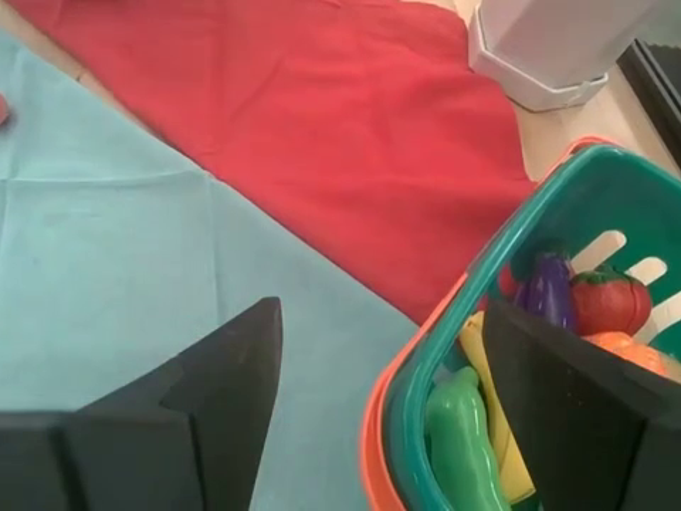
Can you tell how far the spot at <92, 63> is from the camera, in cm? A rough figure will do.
31 centimetres
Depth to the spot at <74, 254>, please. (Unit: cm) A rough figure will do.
25 centimetres
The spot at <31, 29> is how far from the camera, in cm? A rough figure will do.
32 centimetres
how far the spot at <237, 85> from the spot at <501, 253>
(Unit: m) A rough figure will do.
0.24 metres
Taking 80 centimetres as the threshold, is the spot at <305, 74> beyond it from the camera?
no
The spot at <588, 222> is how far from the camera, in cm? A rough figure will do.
27 centimetres
